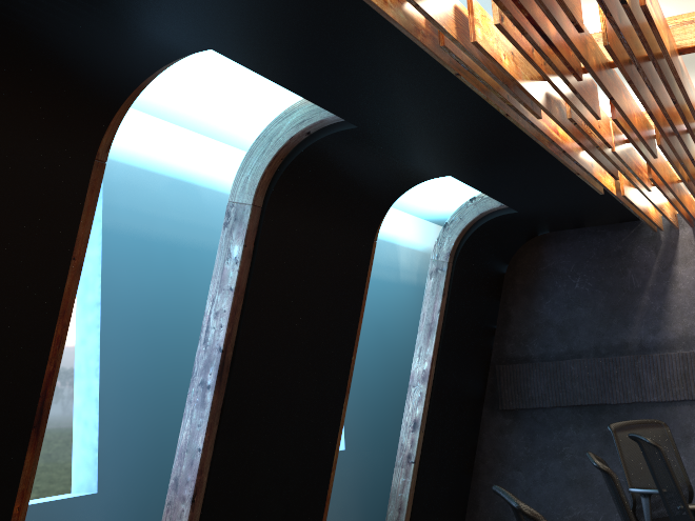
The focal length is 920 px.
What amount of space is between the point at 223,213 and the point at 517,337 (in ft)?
12.6

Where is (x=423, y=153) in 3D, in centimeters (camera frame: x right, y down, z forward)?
(50, -70, 602)

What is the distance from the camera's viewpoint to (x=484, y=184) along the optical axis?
7.07m

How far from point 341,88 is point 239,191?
1170 mm

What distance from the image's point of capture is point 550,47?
4.03 metres

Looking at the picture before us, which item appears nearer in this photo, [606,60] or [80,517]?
[606,60]

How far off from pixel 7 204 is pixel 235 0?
50.3 inches

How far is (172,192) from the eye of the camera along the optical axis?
6.78 meters

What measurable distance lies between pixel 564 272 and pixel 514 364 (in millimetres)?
1095

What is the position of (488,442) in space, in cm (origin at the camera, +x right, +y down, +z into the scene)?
(146, 187, 979)

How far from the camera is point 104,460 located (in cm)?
592

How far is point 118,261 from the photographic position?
6.19 meters

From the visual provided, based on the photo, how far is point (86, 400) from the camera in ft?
19.5

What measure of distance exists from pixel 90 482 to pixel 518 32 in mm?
3828

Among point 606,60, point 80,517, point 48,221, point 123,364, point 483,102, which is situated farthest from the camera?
point 123,364

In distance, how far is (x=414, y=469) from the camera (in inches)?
330

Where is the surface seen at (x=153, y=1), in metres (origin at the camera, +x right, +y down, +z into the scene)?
(-0.75, -1.00, 3.51)

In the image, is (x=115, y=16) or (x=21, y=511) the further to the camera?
(x=21, y=511)

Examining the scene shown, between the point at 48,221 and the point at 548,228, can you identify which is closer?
the point at 48,221

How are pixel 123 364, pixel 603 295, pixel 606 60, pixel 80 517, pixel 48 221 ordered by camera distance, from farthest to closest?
pixel 603 295 → pixel 123 364 → pixel 80 517 → pixel 606 60 → pixel 48 221

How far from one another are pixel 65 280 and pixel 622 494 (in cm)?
252

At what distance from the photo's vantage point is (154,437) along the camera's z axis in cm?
636

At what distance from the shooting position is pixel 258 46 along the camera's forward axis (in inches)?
158
